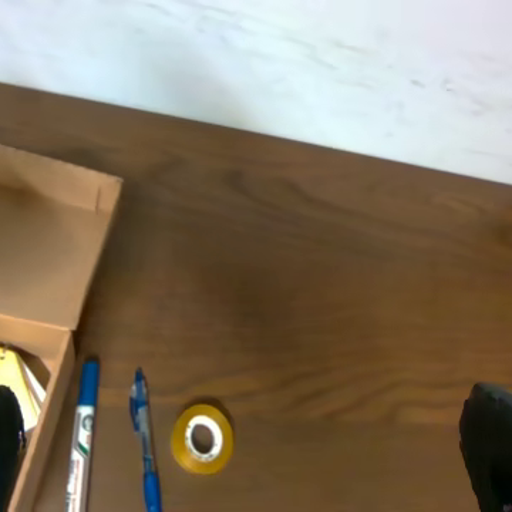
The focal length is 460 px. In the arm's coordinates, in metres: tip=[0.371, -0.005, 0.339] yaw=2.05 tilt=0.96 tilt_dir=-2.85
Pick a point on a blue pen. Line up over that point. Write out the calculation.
Blue pen: pixel (138, 404)
Spot straight below the gripper: (133, 488)
Error right in the image ~ -0.003 m
Error up in the image ~ 0.067 m
Image right, in the arm's axes = (cos(yaw), sin(yaw)) = (cos(2.05), sin(2.05)) = (-0.461, 0.887)
Image up, in the arm's axes = (-sin(yaw), cos(yaw)) = (-0.887, -0.461)
Move = error right * image right + error up * image up = -0.003 * (-0.461, 0.887) + 0.067 * (-0.887, -0.461) = (-0.058, -0.034) m
Goal = tip + move = (0.371, -0.005) + (-0.058, -0.034) = (0.313, -0.039) m
Length of the move = sqrt((-0.058)**2 + (-0.034)**2) = 0.067 m
Already lined up (within 0.02 m)? 0.067 >= 0.02, so no
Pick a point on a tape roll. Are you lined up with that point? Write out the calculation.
Tape roll: pixel (202, 462)
Spot straight below the gripper: (133, 488)
Error right in the image ~ 0.056 m
Error up in the image ~ 0.019 m
Image right, in the arm's axes = (cos(yaw), sin(yaw)) = (cos(2.05), sin(2.05)) = (-0.461, 0.887)
Image up, in the arm's axes = (-sin(yaw), cos(yaw)) = (-0.887, -0.461)
Move = error right * image right + error up * image up = 0.056 * (-0.461, 0.887) + 0.019 * (-0.887, -0.461) = (-0.043, 0.041) m
Goal = tip + move = (0.371, -0.005) + (-0.043, 0.041) = (0.328, 0.036) m
Length of the move = sqrt((-0.043)**2 + 0.041**2) = 0.059 m
Lined up (within 0.02 m)? 0.059 >= 0.02, so no
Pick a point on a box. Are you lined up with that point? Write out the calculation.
Box: pixel (9, 208)
Spot straight below the gripper: (133, 488)
Error right in the image ~ -0.133 m
Error up in the image ~ 0.210 m
Image right, in the arm's axes = (cos(yaw), sin(yaw)) = (cos(2.05), sin(2.05)) = (-0.461, 0.887)
Image up, in the arm's axes = (-sin(yaw), cos(yaw)) = (-0.887, -0.461)
Move = error right * image right + error up * image up = -0.133 * (-0.461, 0.887) + 0.210 * (-0.887, -0.461) = (-0.125, -0.215) m
Goal = tip + move = (0.371, -0.005) + (-0.125, -0.215) = (0.246, -0.220) m
Length of the move = sqrt((-0.125)**2 + (-0.215)**2) = 0.249 m
Lined up (within 0.02 m)? 0.249 >= 0.02, so no
